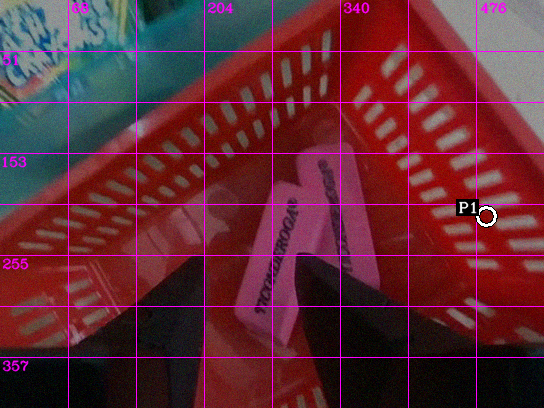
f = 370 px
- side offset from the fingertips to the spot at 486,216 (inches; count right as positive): 2.6
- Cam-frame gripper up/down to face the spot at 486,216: up
